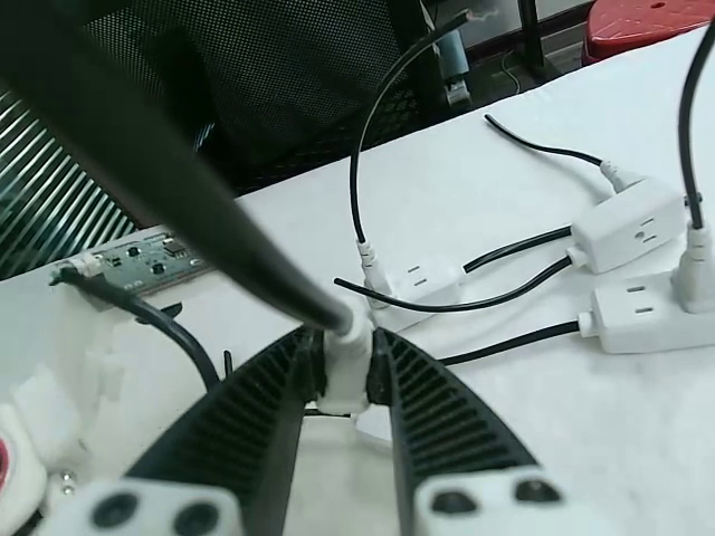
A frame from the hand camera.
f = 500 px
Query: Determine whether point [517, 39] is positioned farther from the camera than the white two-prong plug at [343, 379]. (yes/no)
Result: yes
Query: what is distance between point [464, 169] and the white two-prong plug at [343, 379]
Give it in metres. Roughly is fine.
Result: Somewhere around 0.28 metres.
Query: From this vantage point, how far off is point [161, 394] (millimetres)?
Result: That's 319 millimetres.
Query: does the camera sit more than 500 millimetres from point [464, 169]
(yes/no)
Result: no
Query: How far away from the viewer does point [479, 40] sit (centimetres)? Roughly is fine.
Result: 204 centimetres.
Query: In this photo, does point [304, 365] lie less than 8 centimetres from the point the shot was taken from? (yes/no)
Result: no
